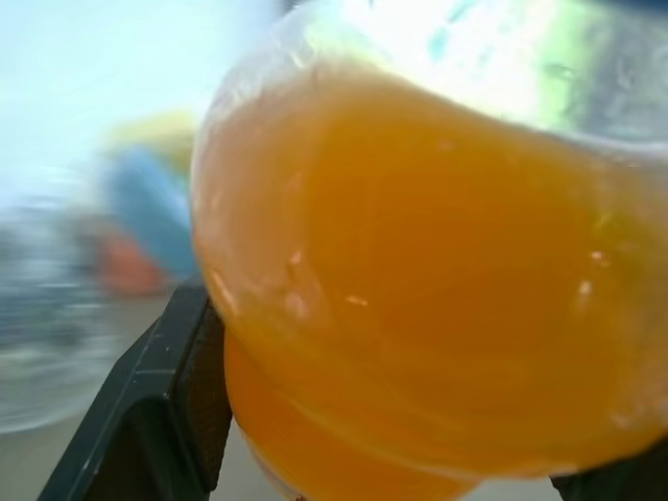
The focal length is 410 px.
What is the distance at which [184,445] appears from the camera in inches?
2.44

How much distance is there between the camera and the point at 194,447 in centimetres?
6.2

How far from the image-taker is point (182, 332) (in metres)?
0.066

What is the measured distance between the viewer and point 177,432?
0.199ft

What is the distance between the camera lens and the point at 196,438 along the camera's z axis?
62 mm

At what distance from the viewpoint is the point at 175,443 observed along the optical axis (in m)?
0.061

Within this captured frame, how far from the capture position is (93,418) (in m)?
0.057

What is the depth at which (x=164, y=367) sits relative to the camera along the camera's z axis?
61 millimetres
